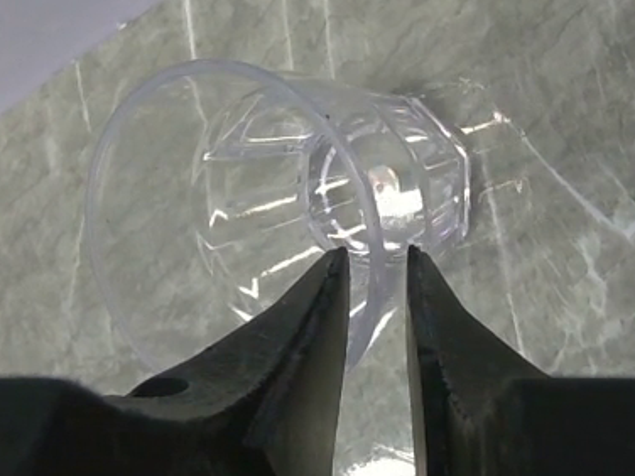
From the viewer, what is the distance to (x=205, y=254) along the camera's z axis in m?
0.28

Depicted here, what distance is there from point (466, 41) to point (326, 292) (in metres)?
0.12

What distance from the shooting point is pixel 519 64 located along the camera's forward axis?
0.20 metres

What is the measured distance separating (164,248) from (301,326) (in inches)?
7.88

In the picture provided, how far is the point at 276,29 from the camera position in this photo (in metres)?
0.24

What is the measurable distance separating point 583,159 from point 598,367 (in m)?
0.07

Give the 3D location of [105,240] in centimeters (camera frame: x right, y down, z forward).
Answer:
(-9.3, 0.1, 30.8)

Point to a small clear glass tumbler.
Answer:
(271, 191)

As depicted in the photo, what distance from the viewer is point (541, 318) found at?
210 millimetres

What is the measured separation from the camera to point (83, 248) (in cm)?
31.7

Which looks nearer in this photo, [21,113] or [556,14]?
[556,14]

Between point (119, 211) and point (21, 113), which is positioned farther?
point (21, 113)

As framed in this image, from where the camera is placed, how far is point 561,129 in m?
0.19

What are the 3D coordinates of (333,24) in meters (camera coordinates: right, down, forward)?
(0.006, -0.074, 0.226)

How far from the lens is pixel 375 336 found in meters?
0.24

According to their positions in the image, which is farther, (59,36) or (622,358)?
(59,36)

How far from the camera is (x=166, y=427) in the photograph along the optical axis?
4.6cm
